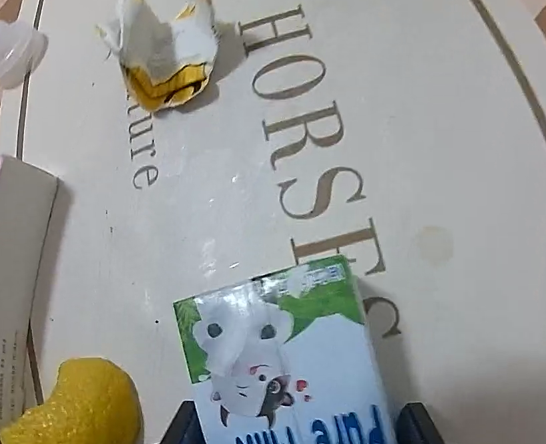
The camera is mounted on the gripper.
Q1. The spot at (124, 197) is it farther from camera than the spot at (367, 252)?
A1. yes

Q2. does the crumpled wrapper exceed 7.8 centimetres in distance from the camera
Answer 'can't see it' if you can't see it.
A2. yes

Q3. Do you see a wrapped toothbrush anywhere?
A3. no

